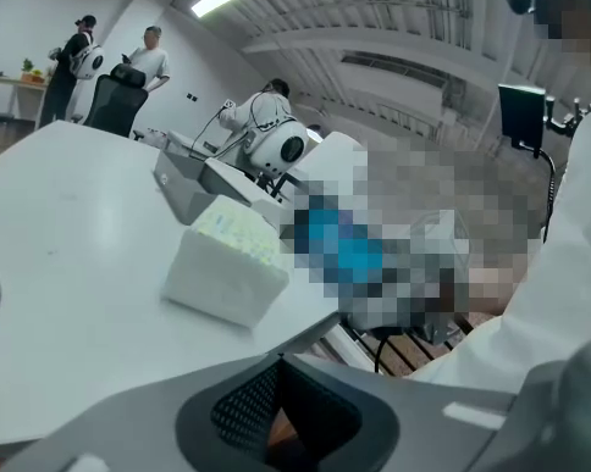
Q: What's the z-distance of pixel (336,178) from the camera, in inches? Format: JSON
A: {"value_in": 22.5}
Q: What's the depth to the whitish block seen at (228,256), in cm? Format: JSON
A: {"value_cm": 13.8}
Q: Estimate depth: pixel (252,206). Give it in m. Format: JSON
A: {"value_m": 0.349}
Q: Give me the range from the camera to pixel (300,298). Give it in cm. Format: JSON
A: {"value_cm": 29.1}
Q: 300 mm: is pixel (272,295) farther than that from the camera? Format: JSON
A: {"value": false}
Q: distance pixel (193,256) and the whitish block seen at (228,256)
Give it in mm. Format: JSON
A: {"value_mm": 28}
